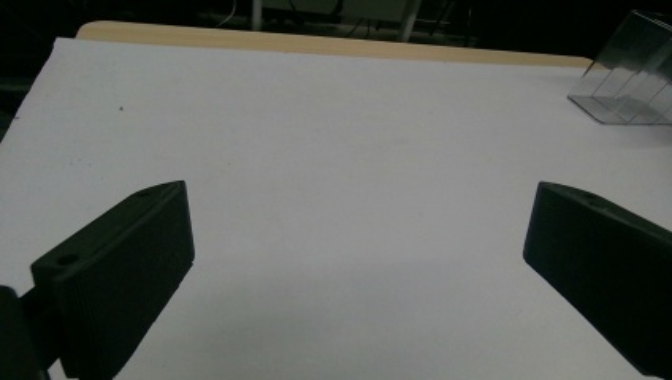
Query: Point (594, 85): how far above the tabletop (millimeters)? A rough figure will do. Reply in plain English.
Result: Point (594, 85) is 26 millimetres above the tabletop.
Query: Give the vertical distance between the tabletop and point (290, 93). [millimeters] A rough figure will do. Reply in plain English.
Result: Measured up from the tabletop, point (290, 93) is at 0 millimetres.
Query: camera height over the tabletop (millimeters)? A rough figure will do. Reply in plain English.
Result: The camera is 162 millimetres above the tabletop.
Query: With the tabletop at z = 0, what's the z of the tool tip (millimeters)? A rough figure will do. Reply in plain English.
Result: The fingertips are 85 millimetres off the tabletop.
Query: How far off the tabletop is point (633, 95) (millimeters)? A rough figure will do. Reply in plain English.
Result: Point (633, 95) is 35 millimetres above the tabletop.
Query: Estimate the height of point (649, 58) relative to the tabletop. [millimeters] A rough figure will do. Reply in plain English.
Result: Point (649, 58) is 73 millimetres above the tabletop.
